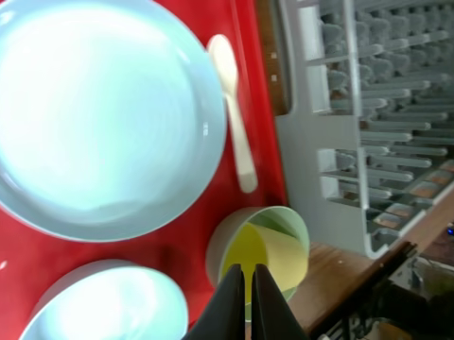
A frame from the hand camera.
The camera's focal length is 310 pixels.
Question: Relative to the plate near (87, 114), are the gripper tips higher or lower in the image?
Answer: Lower

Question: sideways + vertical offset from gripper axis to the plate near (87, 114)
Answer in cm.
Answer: Left by 12.2 centimetres; up by 0.9 centimetres

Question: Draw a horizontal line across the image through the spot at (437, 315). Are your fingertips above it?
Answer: Yes

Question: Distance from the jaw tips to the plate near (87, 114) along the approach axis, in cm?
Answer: 15.2 centimetres

